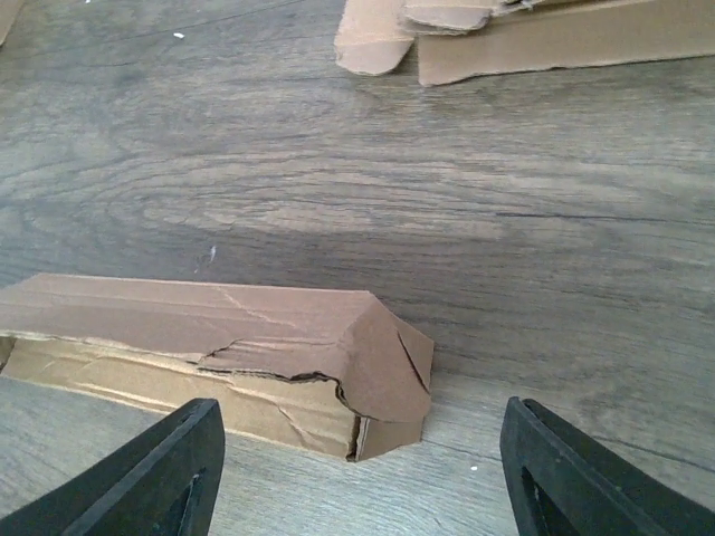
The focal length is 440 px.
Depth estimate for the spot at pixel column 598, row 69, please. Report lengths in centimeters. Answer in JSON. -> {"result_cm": 23.9}
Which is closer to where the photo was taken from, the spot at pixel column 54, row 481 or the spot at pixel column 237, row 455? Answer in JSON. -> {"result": "spot at pixel column 237, row 455"}
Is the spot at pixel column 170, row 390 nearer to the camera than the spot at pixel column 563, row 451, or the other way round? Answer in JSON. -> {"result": "spot at pixel column 563, row 451"}
